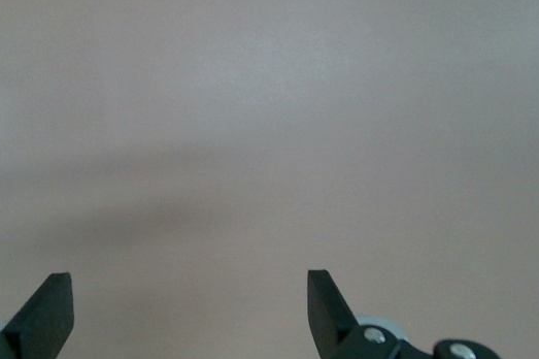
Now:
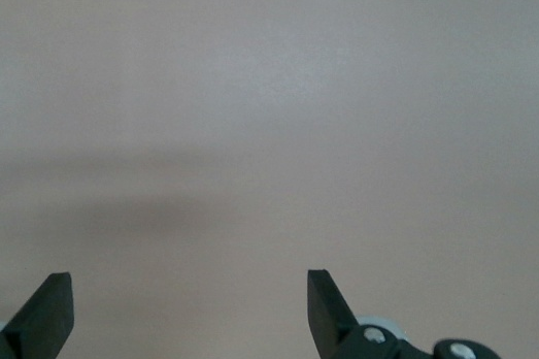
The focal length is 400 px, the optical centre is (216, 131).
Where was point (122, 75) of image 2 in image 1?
[106, 100]
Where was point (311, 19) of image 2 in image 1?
[287, 26]
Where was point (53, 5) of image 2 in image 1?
[32, 38]
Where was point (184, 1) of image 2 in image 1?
[160, 21]
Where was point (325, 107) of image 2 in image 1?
[308, 112]
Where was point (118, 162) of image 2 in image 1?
[110, 185]
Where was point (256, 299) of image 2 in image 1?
[259, 306]
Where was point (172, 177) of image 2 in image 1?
[165, 195]
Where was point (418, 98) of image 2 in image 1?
[400, 94]
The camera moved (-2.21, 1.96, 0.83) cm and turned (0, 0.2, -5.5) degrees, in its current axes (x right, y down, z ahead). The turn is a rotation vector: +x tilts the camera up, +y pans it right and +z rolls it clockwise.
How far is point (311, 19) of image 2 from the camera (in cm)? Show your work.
Same point in image 1: (287, 26)
Lens distortion: small
Corrected for the turn = (287, 26) rotated by (0, -0.2, 5.5) degrees = (295, 33)
Shift in x = 295 - 311 = -16 px
Pixels from centre = 295 - 216 = 79 px
Depth = (focal length × move right - pixels from centre × move ahead) / shift = (400 × (-2.21) - 79 × 0.83) / (-16) = (-884 - 65.57) / (-16) = -949.57 / (-16) = 59.3 cm
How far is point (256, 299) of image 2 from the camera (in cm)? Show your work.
Same point in image 1: (259, 306)
Lens distortion: small
Corrected for the turn = (259, 306) rotated by (0, -0.2, 5.5) degrees = (241, 309)
Shift in x = 241 - 256 = -15 px
Pixels from centre = 241 - 216 = 25 px
Depth = (focal length × move right - pixels from centre × move ahead) / shift = (400 × (-2.21) - 25 × 0.83) / (-15) = (-884 - 20.75) / (-15) = -904.75 / (-15) = 60.3 cm
